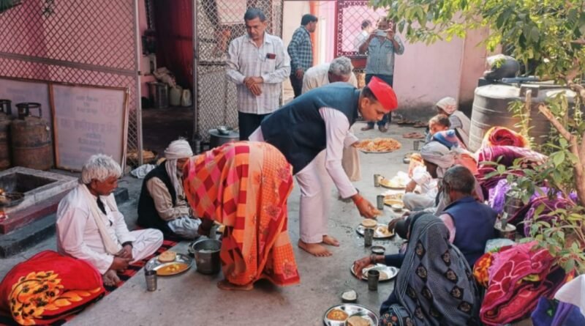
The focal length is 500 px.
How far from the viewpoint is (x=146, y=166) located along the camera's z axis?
674 cm

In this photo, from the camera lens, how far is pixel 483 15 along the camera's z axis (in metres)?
2.91

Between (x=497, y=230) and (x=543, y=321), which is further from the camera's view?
(x=497, y=230)

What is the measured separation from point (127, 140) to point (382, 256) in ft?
14.2

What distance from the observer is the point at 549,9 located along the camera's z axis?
2.87 metres

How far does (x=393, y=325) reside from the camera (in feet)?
10.2

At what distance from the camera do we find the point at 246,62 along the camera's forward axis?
20.9 ft

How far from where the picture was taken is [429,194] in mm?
5316

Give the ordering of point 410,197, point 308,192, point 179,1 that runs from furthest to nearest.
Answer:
point 179,1 → point 410,197 → point 308,192

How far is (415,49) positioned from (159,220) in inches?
281

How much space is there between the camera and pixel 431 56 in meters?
10.1

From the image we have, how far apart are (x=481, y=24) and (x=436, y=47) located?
7.22 meters

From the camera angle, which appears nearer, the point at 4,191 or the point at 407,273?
the point at 407,273

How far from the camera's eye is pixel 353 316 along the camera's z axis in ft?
11.3

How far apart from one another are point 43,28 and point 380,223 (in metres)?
5.89

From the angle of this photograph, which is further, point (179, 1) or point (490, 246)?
point (179, 1)

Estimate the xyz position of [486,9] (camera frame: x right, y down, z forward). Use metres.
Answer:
(1.14, -0.90, 2.92)

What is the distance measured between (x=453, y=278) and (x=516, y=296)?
0.39 meters

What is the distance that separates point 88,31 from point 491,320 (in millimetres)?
7048

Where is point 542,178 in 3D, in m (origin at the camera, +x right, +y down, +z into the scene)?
(1.42, 0.09, 2.81)

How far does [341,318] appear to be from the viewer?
138 inches

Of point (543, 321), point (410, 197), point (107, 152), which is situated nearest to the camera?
point (543, 321)

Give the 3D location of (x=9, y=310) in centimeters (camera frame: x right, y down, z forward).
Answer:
(-200, 104, 350)
